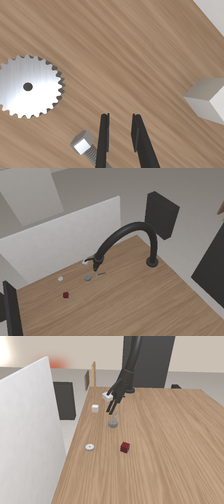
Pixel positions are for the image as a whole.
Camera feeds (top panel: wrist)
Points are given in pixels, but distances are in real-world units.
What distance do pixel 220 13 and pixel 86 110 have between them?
560 mm

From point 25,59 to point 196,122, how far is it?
192mm

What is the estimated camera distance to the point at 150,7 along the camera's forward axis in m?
0.144

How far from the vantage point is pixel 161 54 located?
14.9 cm

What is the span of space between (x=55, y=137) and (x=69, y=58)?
0.078 m

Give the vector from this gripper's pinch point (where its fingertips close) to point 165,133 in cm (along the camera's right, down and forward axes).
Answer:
(5.6, 2.4, 4.3)

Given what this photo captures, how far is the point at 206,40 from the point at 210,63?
0.029m

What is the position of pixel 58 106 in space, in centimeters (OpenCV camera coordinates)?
(-5.2, 2.1, 12.8)

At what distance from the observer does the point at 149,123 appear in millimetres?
149

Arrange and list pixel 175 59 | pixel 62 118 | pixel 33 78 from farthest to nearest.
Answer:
pixel 175 59 → pixel 62 118 → pixel 33 78

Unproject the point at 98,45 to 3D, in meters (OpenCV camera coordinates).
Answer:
(-0.014, -0.039, 0.134)

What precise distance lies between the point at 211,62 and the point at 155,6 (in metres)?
0.097

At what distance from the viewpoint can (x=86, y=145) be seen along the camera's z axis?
11.6 centimetres

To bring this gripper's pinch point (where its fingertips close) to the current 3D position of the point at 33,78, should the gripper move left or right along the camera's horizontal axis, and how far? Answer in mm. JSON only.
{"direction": "left", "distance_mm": 68}

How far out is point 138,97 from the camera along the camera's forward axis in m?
0.145

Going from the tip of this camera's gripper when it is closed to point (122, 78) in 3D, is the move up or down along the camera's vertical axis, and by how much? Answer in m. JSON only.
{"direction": "up", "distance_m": 0.039}

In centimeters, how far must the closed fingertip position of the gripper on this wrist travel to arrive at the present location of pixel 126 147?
5.0

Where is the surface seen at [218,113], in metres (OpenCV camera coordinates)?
(0.101, 0.028, 0.126)

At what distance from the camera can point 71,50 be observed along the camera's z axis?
0.129 meters

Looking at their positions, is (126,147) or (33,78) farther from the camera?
(126,147)

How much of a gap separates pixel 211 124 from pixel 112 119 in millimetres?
129

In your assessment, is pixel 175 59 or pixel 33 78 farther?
pixel 175 59

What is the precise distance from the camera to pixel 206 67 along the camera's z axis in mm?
162

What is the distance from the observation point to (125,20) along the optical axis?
13.9cm

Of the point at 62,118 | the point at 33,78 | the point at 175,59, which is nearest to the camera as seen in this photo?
the point at 33,78

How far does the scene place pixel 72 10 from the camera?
128mm
